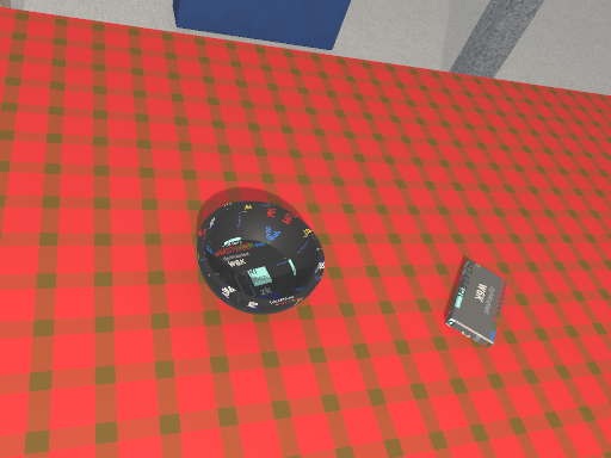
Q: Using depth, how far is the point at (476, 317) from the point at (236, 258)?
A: 153 millimetres
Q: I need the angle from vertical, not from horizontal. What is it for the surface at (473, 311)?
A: 90°
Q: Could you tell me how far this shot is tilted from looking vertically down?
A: 45°
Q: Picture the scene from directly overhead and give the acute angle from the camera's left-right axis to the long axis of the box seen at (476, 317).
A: 64°
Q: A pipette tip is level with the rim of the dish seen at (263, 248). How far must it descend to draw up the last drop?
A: 22 millimetres
